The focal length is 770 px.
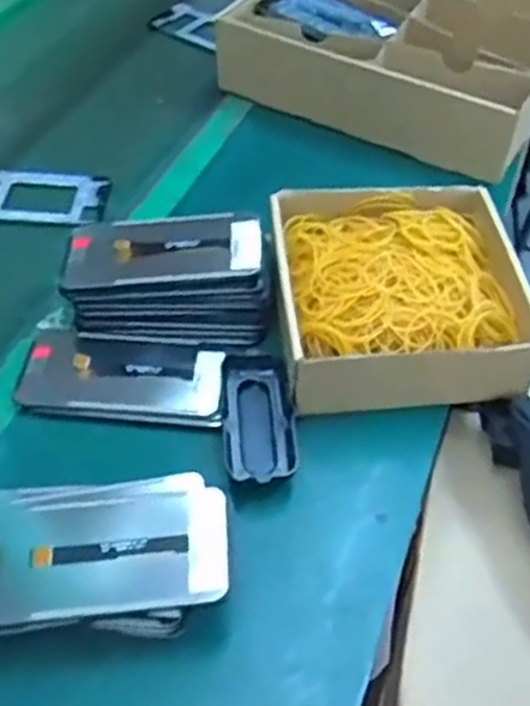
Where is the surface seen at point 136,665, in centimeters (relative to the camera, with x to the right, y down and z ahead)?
(-8.1, 19.6, 49.6)

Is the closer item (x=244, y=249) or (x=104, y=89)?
(x=244, y=249)

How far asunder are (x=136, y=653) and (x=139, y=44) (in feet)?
2.623

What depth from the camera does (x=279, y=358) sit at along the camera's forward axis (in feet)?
1.972

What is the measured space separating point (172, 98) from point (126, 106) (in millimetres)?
63

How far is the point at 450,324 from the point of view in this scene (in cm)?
58.2

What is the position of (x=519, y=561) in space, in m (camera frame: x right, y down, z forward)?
(0.198, 0.162, 0.597)

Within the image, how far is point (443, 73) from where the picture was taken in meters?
0.801

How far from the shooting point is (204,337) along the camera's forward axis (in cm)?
63.6

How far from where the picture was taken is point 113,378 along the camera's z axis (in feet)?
2.009

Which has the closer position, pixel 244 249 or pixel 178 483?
pixel 178 483

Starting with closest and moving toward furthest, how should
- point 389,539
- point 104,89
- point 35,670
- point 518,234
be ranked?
point 35,670 → point 389,539 → point 104,89 → point 518,234

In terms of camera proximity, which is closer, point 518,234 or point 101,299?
point 101,299

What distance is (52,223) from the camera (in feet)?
2.538

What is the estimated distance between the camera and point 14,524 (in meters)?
0.493

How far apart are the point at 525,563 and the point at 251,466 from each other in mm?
230

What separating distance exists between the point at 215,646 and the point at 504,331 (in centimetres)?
31.3

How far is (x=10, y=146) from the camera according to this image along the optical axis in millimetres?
949

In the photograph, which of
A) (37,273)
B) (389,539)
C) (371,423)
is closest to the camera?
(389,539)

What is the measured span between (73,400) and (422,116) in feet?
1.544

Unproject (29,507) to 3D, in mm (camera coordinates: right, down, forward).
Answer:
(-149, 98, 500)

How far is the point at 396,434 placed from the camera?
0.604m

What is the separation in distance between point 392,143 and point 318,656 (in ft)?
1.809
